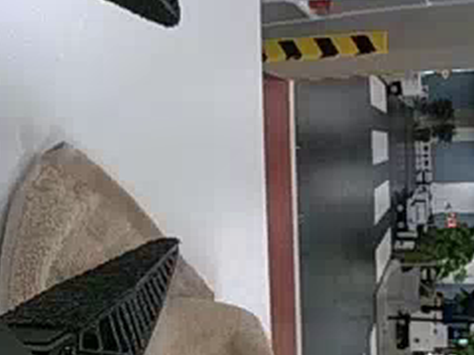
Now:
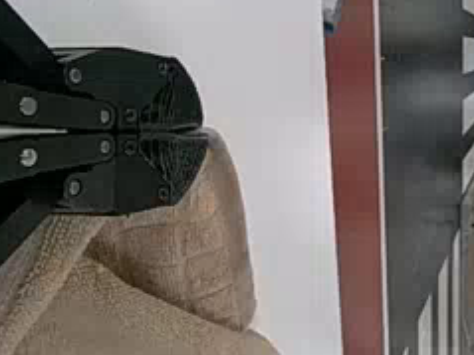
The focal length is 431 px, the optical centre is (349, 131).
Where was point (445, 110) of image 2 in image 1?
[357, 200]
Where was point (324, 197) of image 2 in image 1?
[260, 253]
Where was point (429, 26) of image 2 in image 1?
[341, 119]
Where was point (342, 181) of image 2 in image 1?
hidden
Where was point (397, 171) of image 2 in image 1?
[312, 261]
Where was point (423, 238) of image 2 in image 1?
[339, 334]
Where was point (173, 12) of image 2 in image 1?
[150, 72]
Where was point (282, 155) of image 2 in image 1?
[227, 208]
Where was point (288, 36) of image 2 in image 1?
[235, 103]
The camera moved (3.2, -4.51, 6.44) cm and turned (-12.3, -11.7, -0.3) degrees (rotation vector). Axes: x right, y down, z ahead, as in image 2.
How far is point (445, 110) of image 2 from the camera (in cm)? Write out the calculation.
In image 1: (357, 200)
Lens distortion: small
Without the rotation = (357, 200) rotated by (12.3, 11.7, 0.3) degrees = (446, 107)
Shift in y = 107 - 110 = -3 px, too small to triangulate
Depth: about 525.2 cm
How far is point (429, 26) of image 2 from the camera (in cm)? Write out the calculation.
In image 1: (341, 119)
Lens distortion: small
Without the rotation = (341, 119) rotated by (12.3, 11.7, 0.3) degrees = (432, 23)
Shift in x = 432 - 429 = 3 px, too small to triangulate
Depth: about 439.1 cm
